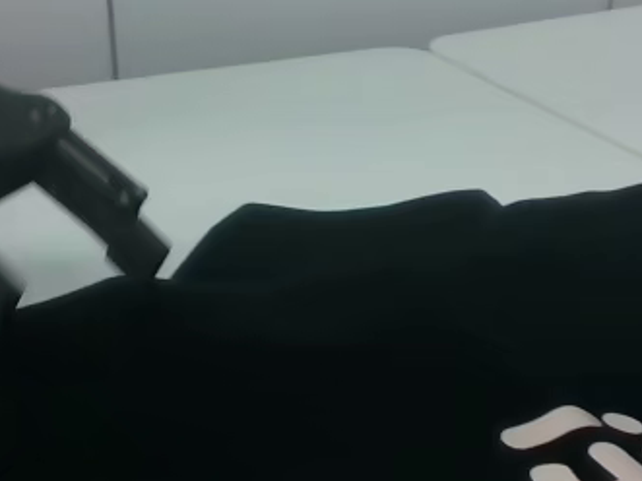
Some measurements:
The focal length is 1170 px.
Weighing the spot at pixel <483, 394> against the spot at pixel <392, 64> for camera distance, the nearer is the spot at pixel <483, 394>.
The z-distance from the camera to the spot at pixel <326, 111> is 733 mm.
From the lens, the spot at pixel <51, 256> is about 546 mm away.
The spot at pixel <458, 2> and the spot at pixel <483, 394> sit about 566 mm from each other.
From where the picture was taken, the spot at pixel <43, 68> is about 837 mm away.
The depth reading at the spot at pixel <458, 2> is 937 mm.
